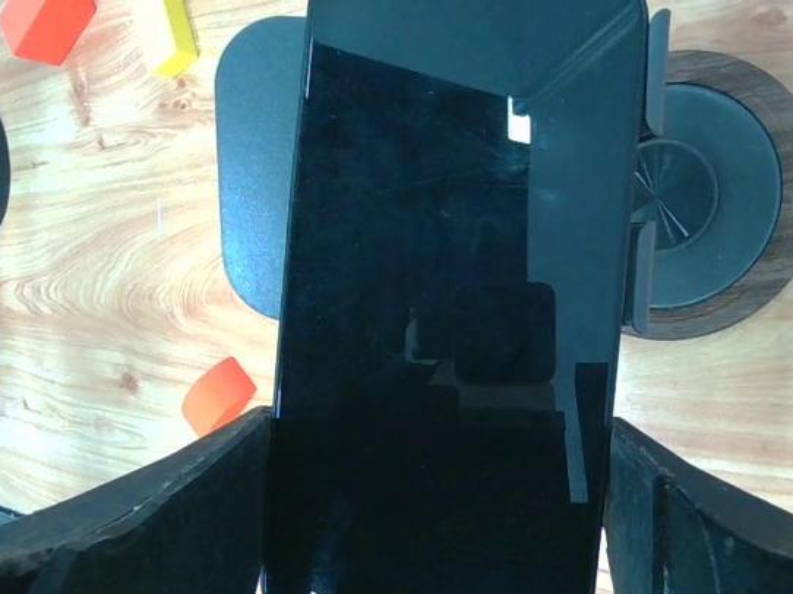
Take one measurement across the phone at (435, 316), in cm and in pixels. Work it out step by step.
True size ≈ 7.0 cm
Edge pixels: (283, 302), (620, 334)
Apparent size = √((620 − 283)² + (334 − 302)²) = 339 px
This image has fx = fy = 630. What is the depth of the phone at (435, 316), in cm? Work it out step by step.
Distance = focal length × true size / apparent size = 630 × 7.0 / 339 = 13.0 cm
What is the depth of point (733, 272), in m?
0.198
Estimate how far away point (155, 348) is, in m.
0.363
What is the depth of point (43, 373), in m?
0.430
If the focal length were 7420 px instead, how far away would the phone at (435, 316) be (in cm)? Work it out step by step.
Distance = focal length × true size / apparent size = 7420 × 7.0 / 339 = 153.2 cm
